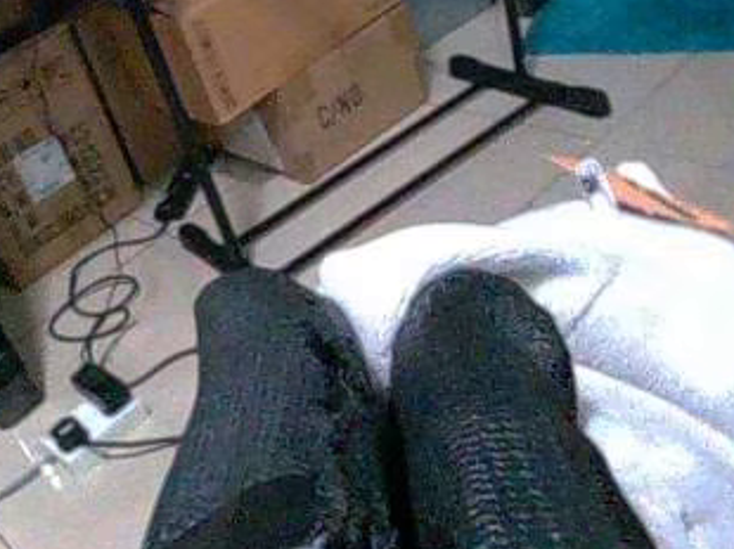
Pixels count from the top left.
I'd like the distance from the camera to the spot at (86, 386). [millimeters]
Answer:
1301 millimeters
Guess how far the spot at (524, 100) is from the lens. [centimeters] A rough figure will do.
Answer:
169 centimeters
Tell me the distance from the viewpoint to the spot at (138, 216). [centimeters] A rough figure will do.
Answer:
172 centimeters
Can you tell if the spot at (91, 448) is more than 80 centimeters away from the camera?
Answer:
yes
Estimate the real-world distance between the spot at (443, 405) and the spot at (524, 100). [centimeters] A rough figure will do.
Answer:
167 centimeters
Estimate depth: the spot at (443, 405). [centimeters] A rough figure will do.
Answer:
7 centimeters
